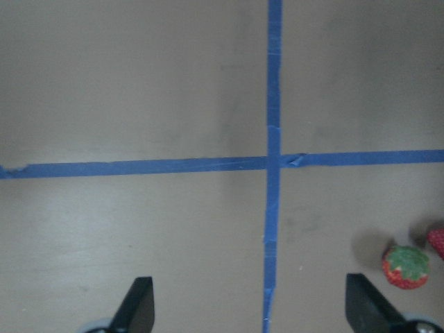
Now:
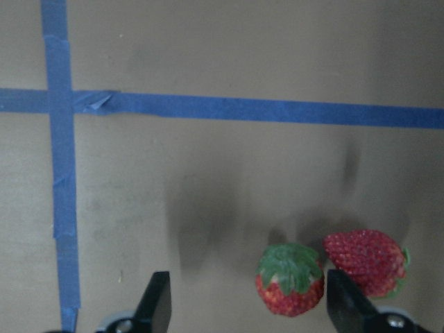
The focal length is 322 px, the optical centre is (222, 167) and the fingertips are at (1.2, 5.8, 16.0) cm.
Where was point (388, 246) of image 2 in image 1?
out of view
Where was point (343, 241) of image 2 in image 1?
[442, 234]
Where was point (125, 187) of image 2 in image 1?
[308, 209]
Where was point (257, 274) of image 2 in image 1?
[386, 260]
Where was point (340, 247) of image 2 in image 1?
[441, 238]
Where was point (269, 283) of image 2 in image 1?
[394, 269]
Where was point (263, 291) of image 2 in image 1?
[387, 271]
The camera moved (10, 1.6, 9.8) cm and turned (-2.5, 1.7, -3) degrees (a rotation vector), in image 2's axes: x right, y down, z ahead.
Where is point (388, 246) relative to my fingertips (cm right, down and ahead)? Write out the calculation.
Same point in image 1: out of view, so can't triangulate
Estimated depth ≈ 14.6 cm
Right of the camera = (x - centre x) * depth / focal length = (388 - 222) * 14.6 / 322 = 7.5 cm
Down from the camera = (y - centre y) * depth / focal length = (246 - 167) * 14.6 / 322 = 3.6 cm
From the fingertips = (right, down, depth) - fingertips = (7.5, 3.6, 14.6) - (1.2, 5.8, 16.0) = (6.3, -2.2, -1.4) cm
Between the fingers? no
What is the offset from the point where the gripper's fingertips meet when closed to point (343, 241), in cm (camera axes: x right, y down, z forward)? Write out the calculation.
Same point in image 1: (442, 234)
Lens distortion: small
Corrected for the turn = (442, 234) rotated by (2.5, -1.7, 3) degrees = (423, 229)
Disparity in x = 423 - 343 = 80 px
Pixels from centre = 423 - 222 = 201 px
Depth = (focal length * move right - pixels from centre * move ahead) / disparity = (322 * 10 - 201 * 9.8) / 80 = (3220 - 1969.8) / 80 = 1250.2 / 80 = 15.6 cm
Right of the camera = (x - centre x) * depth / focal length = (343 - 222) * 15.6 / 322 = 5.9 cm
Down from the camera = (y - centre y) * depth / focal length = (241 - 167) * 15.6 / 322 = 3.6 cm
From the fingertips = (right, down, depth) - fingertips = (5.9, 3.6, 15.6) - (1.2, 5.8, 16.0) = (4.7, -2.2, -0.4) cm
Between the fingers? no
